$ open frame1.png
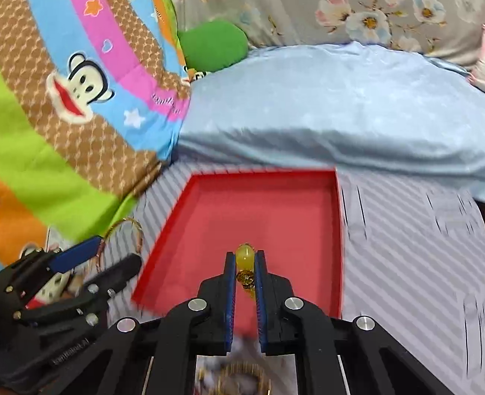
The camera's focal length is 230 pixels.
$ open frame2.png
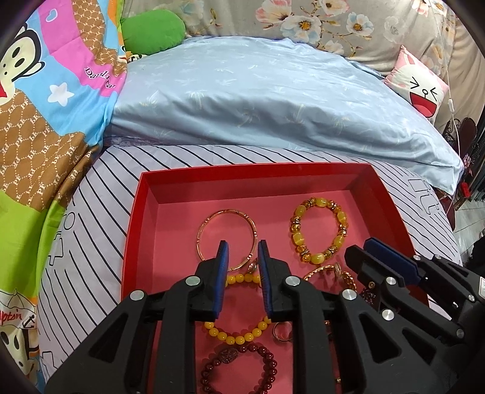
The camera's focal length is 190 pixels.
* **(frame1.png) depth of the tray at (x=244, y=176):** 0.377 metres
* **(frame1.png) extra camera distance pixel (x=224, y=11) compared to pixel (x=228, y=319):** 0.822 metres
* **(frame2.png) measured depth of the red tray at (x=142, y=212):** 0.143 metres
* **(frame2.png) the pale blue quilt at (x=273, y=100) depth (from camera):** 0.280 metres
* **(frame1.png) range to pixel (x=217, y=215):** 0.376 metres
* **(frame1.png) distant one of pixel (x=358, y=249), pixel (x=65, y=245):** pixel (x=65, y=245)
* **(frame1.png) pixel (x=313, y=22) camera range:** 0.829 metres
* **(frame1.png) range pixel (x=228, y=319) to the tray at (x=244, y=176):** 0.316 metres
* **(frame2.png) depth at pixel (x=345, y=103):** 0.320 metres
